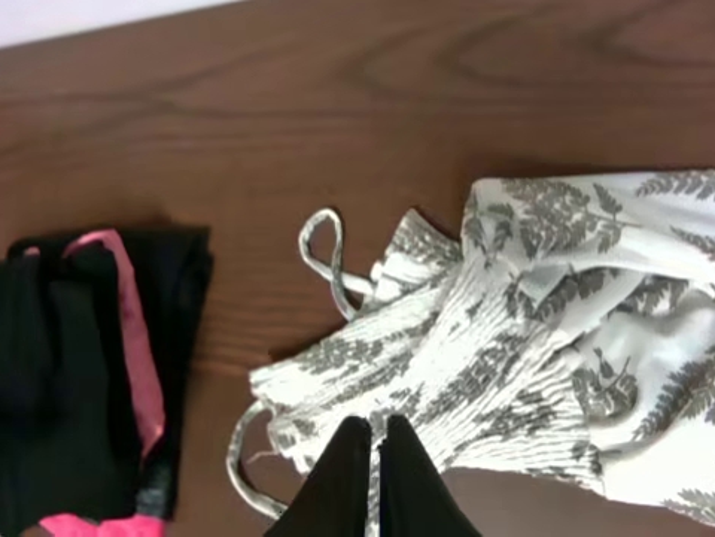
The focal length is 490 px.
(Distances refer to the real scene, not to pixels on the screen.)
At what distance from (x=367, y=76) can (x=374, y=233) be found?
140mm

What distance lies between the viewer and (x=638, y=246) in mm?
277

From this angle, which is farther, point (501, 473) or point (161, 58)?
point (161, 58)

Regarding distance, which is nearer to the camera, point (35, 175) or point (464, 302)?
point (464, 302)

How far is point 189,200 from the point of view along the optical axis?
1.392 ft

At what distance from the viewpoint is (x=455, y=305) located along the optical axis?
0.292 m

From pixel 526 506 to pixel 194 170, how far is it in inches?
14.47

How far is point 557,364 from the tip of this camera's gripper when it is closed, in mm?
224

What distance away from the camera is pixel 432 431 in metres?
0.295

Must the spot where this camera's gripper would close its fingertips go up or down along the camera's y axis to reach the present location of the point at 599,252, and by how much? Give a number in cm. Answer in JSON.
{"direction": "up", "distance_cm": 4.3}

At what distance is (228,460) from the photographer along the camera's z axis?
35.5 centimetres

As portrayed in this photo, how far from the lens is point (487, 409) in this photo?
0.286m

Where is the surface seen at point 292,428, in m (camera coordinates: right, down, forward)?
(-0.043, 0.106, 0.321)

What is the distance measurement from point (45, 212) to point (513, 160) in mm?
429

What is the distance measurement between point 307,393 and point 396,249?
0.368 ft

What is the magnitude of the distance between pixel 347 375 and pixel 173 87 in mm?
329

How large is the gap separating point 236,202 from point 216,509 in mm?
238

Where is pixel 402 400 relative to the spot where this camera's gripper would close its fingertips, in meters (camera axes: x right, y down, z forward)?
(0.027, 0.049, 0.208)

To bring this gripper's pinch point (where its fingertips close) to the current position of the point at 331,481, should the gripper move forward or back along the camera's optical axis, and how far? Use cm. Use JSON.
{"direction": "back", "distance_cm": 2.8}

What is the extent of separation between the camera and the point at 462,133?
37.1 cm

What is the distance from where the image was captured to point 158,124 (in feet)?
1.497

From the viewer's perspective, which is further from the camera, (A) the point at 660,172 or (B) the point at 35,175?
(B) the point at 35,175

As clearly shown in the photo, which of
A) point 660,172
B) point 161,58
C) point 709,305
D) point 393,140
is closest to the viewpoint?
point 709,305

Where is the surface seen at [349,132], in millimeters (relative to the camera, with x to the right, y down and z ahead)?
(-7, -112, 398)

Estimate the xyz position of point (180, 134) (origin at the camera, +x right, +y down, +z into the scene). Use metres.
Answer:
(-0.161, -0.122, 0.445)

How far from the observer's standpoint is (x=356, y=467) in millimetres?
74

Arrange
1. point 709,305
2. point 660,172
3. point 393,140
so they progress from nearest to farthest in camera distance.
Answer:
point 709,305
point 660,172
point 393,140
